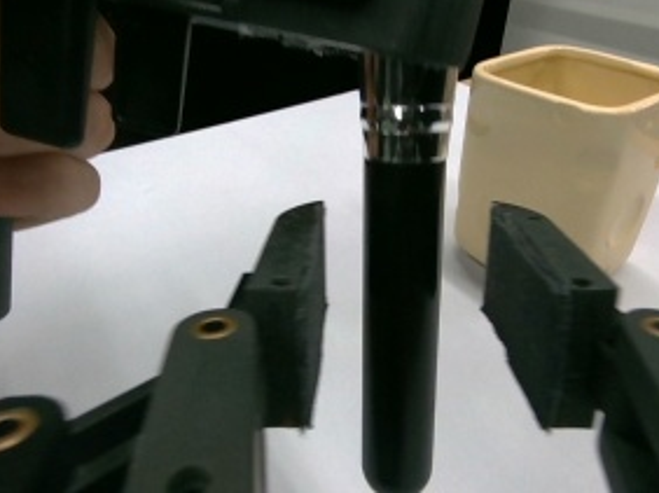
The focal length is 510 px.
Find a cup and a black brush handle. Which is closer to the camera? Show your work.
Cup: at (571, 155), depth ~ 21.5 cm
Black brush handle: at (400, 318), depth ~ 10.2 cm
Depths: 10.2 < 21.5
Closer: black brush handle
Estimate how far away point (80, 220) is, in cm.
33.0
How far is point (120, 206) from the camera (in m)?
0.34
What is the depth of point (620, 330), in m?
0.07
